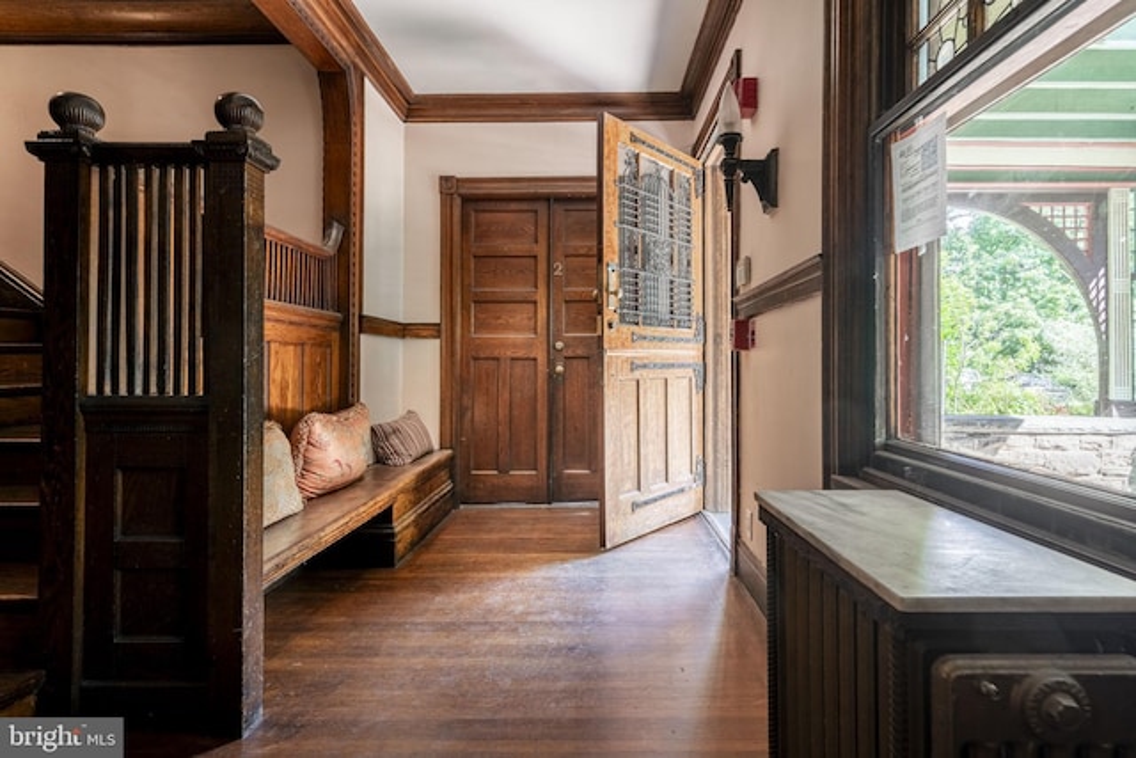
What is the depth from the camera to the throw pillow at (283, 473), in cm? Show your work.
Edge pixels: (272, 420), (272, 525)
Actual size across the view ≈ 38.7 cm
Size in pixels = 525 - 420 = 105 px
Focal length ≈ 570 px
Depth = focal length × actual size / size in pixels = 570 × 38.7 / 105 = 210.1 cm
